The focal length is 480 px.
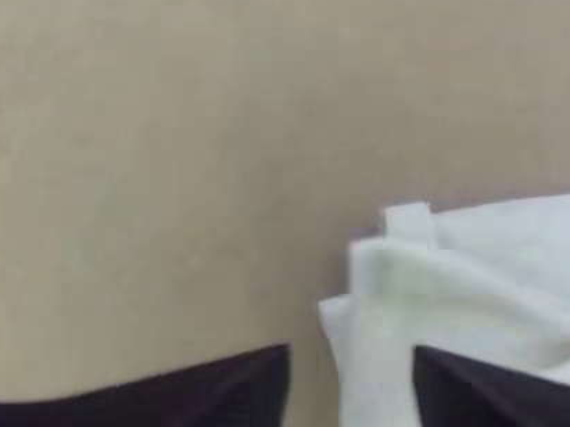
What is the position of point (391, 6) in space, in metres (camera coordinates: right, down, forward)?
(0.047, -0.097, 0.203)

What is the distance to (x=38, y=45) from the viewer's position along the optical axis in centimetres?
19.7

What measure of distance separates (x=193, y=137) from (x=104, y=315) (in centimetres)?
8.1

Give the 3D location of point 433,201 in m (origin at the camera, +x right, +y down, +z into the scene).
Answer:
(0.061, -0.005, 0.192)

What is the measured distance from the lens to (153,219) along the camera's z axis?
0.619 feet

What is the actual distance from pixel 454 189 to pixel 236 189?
9.0 cm

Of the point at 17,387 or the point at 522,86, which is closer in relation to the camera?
the point at 17,387

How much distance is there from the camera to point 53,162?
0.625 ft

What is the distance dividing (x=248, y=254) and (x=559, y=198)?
13.8 cm

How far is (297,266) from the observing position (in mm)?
188

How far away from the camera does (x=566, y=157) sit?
7.74 inches

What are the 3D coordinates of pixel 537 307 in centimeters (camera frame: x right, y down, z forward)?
(10.3, 3.8, 17.4)

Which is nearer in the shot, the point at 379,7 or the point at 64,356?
the point at 64,356

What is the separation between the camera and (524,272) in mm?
179

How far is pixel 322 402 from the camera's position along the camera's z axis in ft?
0.593

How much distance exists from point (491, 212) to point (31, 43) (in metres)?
0.225

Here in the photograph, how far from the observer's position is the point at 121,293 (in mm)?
184

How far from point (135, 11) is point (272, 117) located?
84 millimetres

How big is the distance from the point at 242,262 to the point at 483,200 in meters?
0.105

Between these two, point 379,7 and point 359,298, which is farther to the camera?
point 379,7

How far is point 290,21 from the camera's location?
0.657 feet
